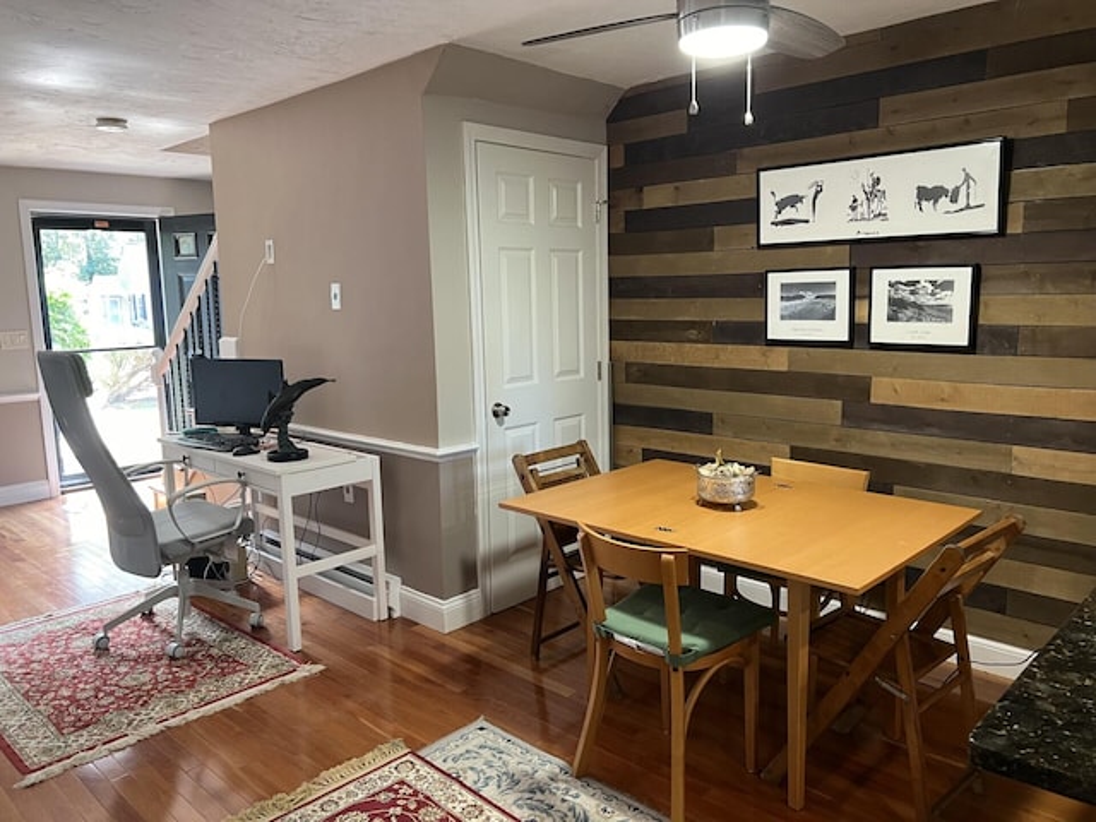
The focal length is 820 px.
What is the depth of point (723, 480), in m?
2.664
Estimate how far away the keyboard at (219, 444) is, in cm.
378.9
